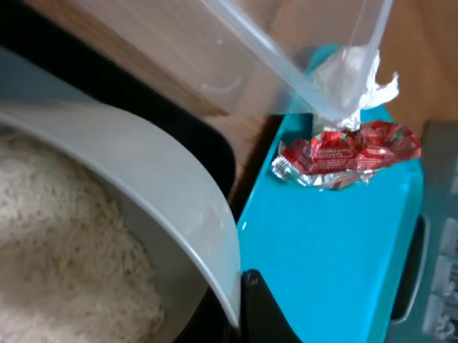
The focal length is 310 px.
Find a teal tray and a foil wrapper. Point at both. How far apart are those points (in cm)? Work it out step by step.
Teal tray: at (325, 239), depth ~ 33.0 cm
Foil wrapper: at (334, 160), depth ~ 24.6 cm
Gap across the image ~ 8.3 cm
Depth gap = 33.0 - 24.6 = 8.4 cm
Distance = sqrt(gap across the image**2 + depth gap**2) = sqrt(8.3**2 + 8.4**2) = 11.8 cm
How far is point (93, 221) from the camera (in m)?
0.109
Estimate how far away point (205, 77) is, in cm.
22.8
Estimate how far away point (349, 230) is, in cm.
35.7
